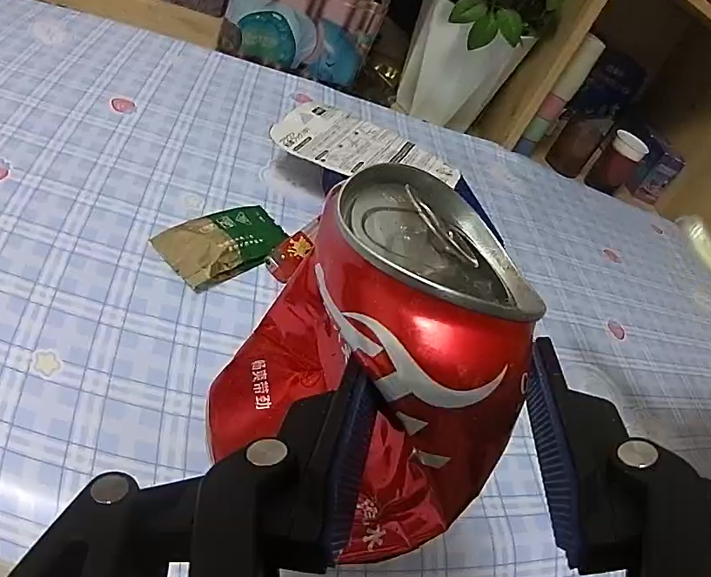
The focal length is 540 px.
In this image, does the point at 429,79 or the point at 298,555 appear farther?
the point at 429,79

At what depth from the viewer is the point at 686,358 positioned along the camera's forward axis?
54.9cm

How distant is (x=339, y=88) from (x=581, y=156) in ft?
1.431

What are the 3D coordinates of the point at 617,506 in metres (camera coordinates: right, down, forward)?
(0.037, 0.034, 0.068)

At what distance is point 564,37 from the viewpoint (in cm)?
62.6

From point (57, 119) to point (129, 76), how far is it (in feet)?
0.390

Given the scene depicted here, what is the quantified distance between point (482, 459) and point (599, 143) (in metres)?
0.850

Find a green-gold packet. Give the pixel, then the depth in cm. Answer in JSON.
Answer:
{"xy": [217, 238], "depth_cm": 38.6}

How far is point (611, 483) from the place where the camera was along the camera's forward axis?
0.072 metres

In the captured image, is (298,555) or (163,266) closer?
(298,555)

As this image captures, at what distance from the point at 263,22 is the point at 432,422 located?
642 mm

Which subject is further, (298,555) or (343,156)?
(343,156)

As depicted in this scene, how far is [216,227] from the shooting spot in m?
0.395

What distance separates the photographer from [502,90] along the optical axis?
763 mm

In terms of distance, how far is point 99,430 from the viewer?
271mm

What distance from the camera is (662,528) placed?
0.057 m

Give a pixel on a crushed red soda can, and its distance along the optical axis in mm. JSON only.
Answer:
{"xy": [400, 331], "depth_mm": 96}

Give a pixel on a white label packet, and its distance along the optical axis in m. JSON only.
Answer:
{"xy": [357, 143], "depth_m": 0.476}

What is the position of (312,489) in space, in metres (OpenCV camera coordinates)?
(-0.007, 0.030, 0.076)

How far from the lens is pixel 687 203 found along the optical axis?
86.0 centimetres
